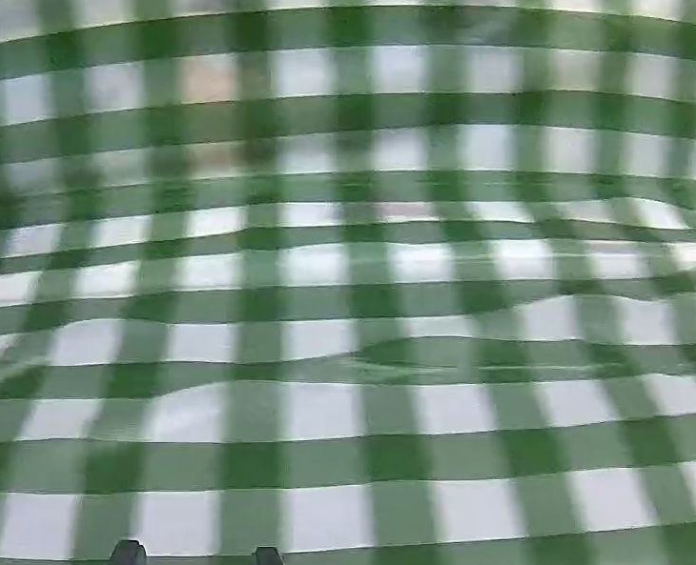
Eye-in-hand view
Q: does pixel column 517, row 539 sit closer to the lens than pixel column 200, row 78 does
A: Yes
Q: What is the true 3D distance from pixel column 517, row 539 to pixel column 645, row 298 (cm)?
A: 17.5 cm
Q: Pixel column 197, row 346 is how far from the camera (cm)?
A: 34.2 cm
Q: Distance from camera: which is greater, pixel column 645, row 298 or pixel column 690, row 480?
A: Pixel column 645, row 298
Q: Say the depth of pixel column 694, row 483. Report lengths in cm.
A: 26.3 cm
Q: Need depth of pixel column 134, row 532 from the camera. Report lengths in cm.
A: 24.9 cm
